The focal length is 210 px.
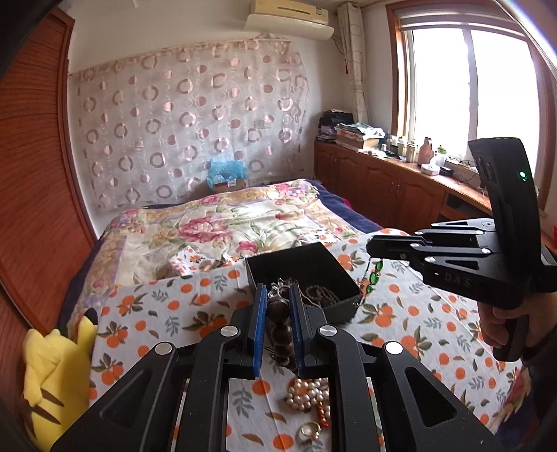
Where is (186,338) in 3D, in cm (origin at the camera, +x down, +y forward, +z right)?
(14.3, 25.6, -12.9)

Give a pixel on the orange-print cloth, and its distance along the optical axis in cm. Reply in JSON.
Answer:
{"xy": [174, 313], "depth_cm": 29.2}

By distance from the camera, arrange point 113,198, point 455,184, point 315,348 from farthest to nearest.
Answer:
point 113,198 > point 455,184 > point 315,348

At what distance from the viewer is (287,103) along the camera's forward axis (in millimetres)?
1826

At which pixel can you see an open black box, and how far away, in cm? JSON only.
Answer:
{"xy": [345, 278], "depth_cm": 29.2}

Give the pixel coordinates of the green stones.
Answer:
(374,275)

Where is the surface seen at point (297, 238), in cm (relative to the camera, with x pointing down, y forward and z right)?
(0.7, 96.0, 8.6)

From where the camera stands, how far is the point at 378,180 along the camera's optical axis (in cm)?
151.0

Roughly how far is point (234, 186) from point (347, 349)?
74.54 inches

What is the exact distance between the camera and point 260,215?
1171 mm

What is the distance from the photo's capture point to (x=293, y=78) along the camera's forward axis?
1.71m

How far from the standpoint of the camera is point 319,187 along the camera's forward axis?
59.07 inches

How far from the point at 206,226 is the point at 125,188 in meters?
1.28

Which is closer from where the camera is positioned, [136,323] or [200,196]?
[136,323]

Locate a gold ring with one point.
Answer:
(310, 431)

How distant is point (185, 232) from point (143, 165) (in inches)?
45.03

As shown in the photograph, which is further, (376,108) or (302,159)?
(302,159)

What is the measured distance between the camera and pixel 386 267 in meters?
0.37

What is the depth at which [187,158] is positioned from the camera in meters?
1.78

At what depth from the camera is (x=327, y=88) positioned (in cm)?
188.0

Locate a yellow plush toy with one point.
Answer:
[52,376]

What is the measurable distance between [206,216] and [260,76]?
148.2 centimetres
